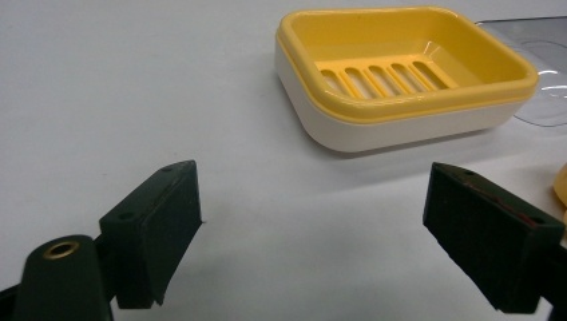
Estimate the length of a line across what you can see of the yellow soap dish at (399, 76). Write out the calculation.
Actual size ≈ 13.5 cm
Opposite edges: (283, 82), (537, 74)
Apparent size = sqrt((537 - 283)^2 + (82 - 74)^2) = 254 px
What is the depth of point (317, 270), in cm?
11.3
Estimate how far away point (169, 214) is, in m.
0.074
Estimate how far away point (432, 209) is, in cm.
9.1
